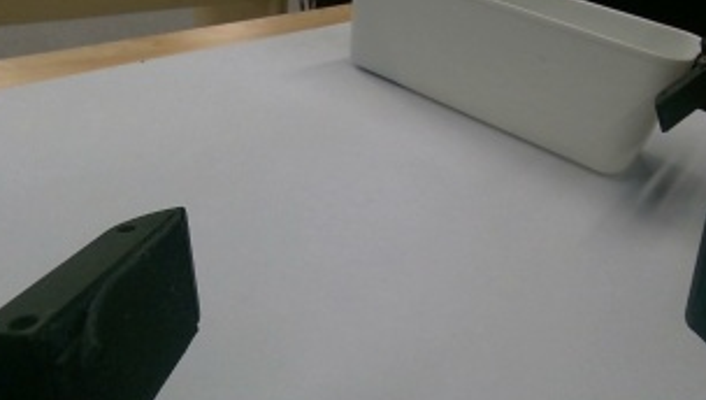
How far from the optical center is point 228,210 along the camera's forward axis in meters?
0.283

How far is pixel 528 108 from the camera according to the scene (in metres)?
0.377

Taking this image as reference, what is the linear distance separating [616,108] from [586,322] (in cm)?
16.8

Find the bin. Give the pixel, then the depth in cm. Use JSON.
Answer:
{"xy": [512, 68], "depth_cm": 37.2}

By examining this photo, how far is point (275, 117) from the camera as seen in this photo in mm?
378

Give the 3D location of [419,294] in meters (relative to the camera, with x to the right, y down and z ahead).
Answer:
(0.033, 0.046, 0.246)

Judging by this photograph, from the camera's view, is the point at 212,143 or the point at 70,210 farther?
the point at 212,143

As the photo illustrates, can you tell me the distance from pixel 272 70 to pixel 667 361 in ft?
1.185

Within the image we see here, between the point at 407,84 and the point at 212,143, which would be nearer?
the point at 212,143

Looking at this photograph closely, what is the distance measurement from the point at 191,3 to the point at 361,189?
155.0 cm

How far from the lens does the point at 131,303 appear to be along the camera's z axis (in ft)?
0.248

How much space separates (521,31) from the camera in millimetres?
356

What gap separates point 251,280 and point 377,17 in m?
0.277

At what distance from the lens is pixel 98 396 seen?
0.068m

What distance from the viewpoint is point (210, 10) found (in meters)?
1.704

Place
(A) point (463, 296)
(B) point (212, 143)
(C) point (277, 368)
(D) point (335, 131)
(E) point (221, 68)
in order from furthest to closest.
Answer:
(E) point (221, 68), (D) point (335, 131), (B) point (212, 143), (A) point (463, 296), (C) point (277, 368)

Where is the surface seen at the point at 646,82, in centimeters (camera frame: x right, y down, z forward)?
(19.2, -7.7, 31.9)

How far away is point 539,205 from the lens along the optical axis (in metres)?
0.323
